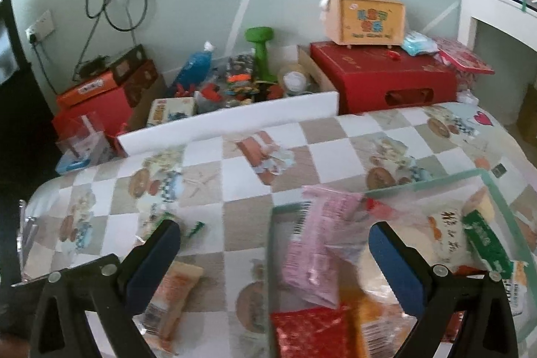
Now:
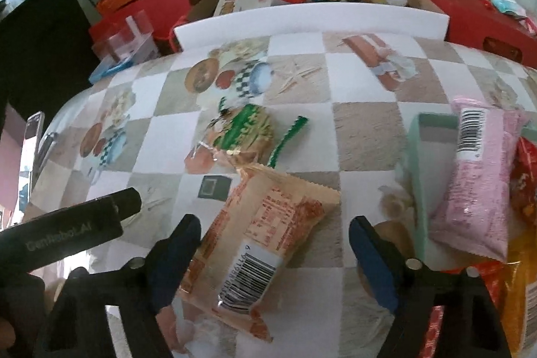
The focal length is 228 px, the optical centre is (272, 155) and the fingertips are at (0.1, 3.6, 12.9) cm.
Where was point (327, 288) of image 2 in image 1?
[218, 323]
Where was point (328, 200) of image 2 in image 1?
[193, 274]
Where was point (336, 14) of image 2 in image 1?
[235, 118]
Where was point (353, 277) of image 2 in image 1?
[234, 317]
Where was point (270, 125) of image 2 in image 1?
[181, 225]
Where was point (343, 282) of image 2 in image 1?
[228, 320]
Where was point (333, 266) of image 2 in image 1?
[220, 310]
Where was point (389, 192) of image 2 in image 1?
[258, 263]
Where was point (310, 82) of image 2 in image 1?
[209, 187]
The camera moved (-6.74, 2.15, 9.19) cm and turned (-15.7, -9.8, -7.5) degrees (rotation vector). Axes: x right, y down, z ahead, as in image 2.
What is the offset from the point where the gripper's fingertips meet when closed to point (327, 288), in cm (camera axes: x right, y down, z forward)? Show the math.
Same point in image 1: (218, 323)
Lens distortion: too large to triangulate
Depth ≈ 11.5 cm
Right of the camera ≈ 3.2 cm
Down from the camera ≈ 7.8 cm
Offset = (right, down, depth) - fingertips = (3.2, 7.8, 11.5) - (0.1, 3.6, 12.9) = (3.1, 4.2, -1.4) cm
Is that point where the fingertips would close? no
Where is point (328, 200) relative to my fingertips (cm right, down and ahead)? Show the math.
Same point in image 1: (193, 274)
Lens distortion: too large to triangulate
Depth ≈ 12.4 cm
Right of the camera ≈ 3.1 cm
Down from the camera ≈ 2.6 cm
Offset = (right, down, depth) - fingertips = (3.1, 2.6, 12.4) - (0.1, 3.6, 12.9) = (3.0, -1.0, -0.5) cm
Is that point where the fingertips would close? maybe
